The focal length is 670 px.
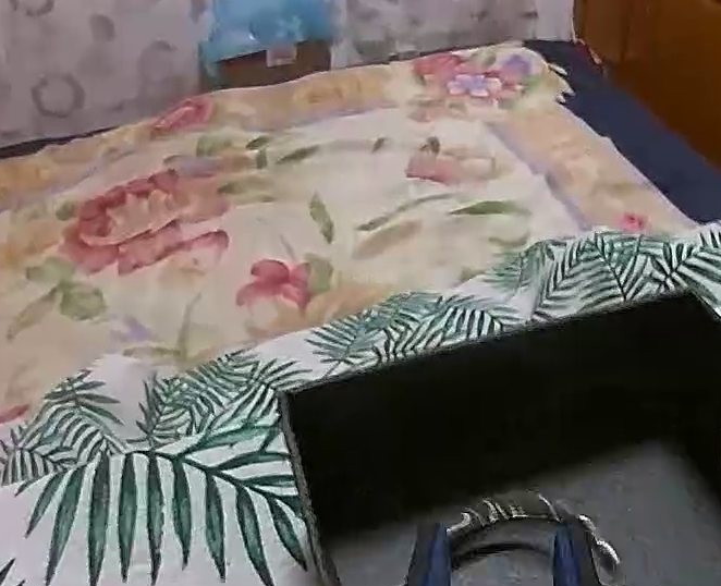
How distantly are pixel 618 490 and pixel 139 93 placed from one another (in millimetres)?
1927

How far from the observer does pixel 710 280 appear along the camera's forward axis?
1.515 feet

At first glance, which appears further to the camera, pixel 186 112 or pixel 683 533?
pixel 186 112

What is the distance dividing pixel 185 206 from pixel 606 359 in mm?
862

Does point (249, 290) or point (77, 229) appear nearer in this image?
point (249, 290)

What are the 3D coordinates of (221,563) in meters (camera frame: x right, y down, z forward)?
(-0.046, 0.082, 0.196)

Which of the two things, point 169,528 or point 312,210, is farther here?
point 312,210

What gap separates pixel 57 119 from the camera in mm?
1806

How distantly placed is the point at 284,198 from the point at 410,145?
0.229 m

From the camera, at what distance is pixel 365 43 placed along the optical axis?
1920 millimetres

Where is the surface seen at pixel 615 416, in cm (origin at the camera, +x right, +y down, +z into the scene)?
(8.0, 3.9, 19.9)

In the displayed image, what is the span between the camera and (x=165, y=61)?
1822 mm

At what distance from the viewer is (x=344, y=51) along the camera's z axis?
1923 millimetres

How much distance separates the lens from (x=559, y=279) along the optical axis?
0.598m

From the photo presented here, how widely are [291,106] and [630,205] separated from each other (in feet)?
2.070

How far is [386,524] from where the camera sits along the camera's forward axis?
0.190 meters

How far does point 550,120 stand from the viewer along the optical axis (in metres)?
1.103
